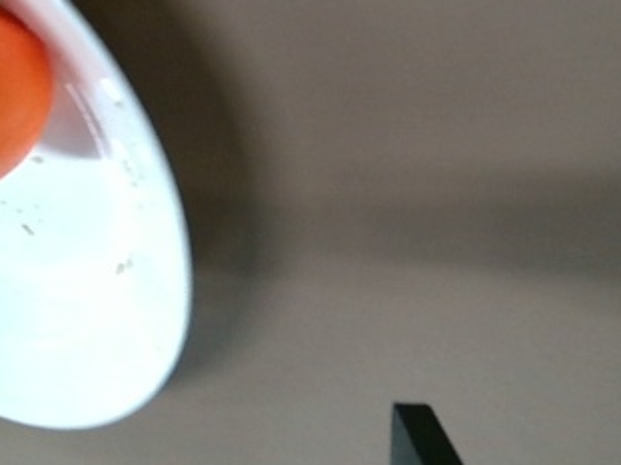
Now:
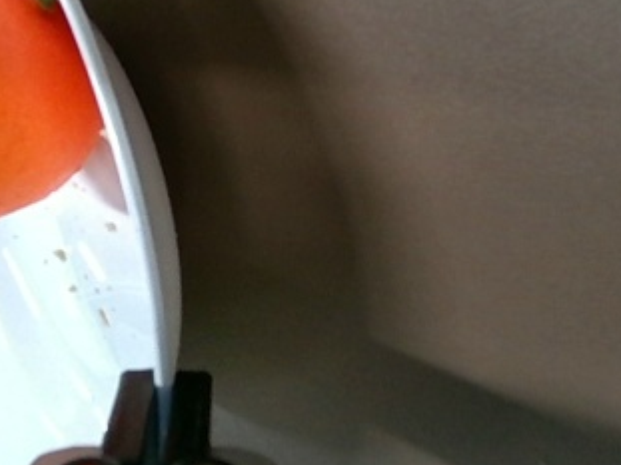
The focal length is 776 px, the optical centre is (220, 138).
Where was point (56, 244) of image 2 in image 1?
out of view
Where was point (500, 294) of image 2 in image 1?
[260, 39]
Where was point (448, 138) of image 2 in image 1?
out of view
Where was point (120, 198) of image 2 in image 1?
out of view
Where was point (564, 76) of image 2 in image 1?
out of view
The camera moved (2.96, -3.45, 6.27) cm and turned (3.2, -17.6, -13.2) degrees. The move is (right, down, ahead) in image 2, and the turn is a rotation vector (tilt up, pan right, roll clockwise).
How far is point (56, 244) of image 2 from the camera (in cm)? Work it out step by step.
Match in image 1: out of view, so can't triangulate
Depth ~ 25.5 cm
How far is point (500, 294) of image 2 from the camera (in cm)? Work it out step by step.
Match in image 1: (260, 39)
Lens distortion: small
Corrected for the turn = (260, 39) rotated by (-3.2, 17.6, 13.2) degrees = (526, 119)
Parallax in y = 119 - 294 = -175 px
Pixels from centre = 119 - 138 = -19 px
Depth = (focal length * move down - pixels from centre * move ahead) / parallax = (776 * (-3.45) - (-19) * 6.27) / (-175) = (-2677.2 - (-119.13)) / (-175) = -2558.07 / (-175) = 14.6 cm
